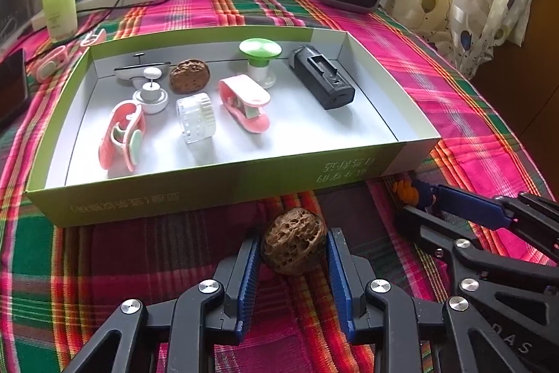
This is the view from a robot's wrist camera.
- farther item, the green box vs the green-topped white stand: The green-topped white stand
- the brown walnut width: 2.7 cm
